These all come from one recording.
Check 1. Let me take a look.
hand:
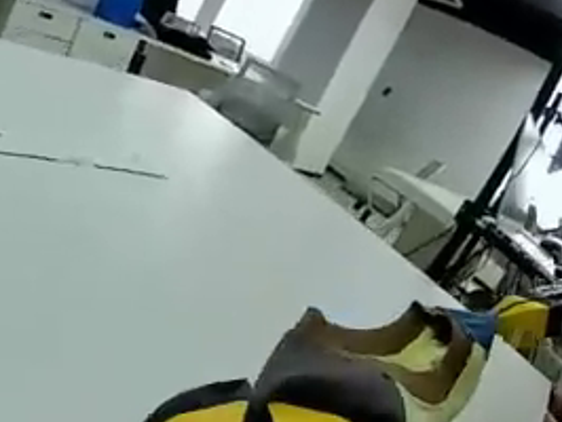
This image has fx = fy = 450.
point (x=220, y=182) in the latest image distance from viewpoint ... 0.7 m
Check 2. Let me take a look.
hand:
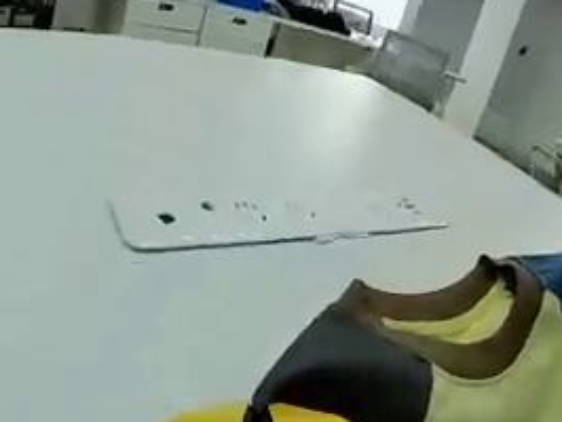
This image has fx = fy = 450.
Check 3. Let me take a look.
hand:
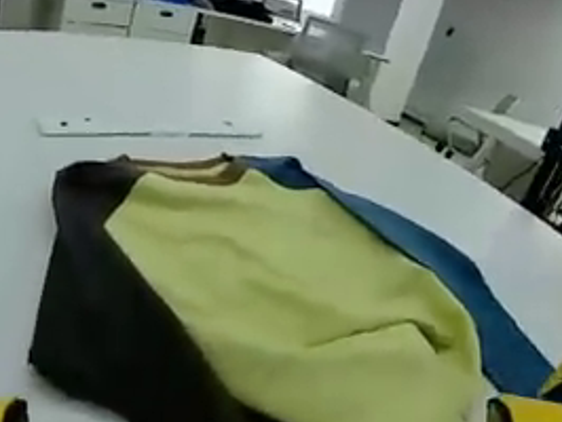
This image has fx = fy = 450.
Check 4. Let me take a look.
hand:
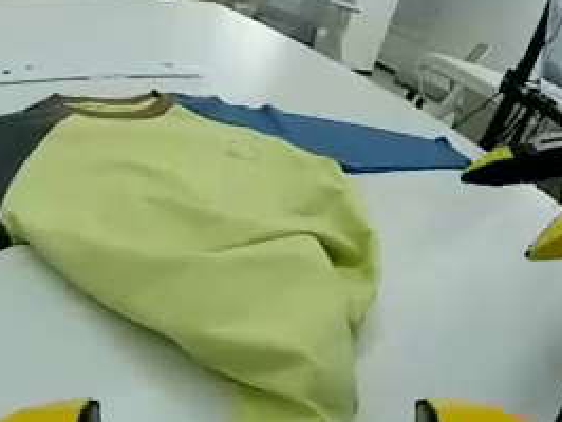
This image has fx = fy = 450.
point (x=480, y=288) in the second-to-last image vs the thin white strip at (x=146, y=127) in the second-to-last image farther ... the thin white strip at (x=146, y=127) in the second-to-last image
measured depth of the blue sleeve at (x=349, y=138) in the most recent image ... 0.5 m
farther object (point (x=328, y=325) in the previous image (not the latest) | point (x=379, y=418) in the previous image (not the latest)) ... point (x=328, y=325) in the previous image (not the latest)
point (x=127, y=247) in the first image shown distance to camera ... 0.4 m
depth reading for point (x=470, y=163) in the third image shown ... 2.6 m
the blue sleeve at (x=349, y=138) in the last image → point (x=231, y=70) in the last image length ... 0.2 m
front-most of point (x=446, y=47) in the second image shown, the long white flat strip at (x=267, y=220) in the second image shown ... the long white flat strip at (x=267, y=220) in the second image shown
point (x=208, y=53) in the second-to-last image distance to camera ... 1.0 m
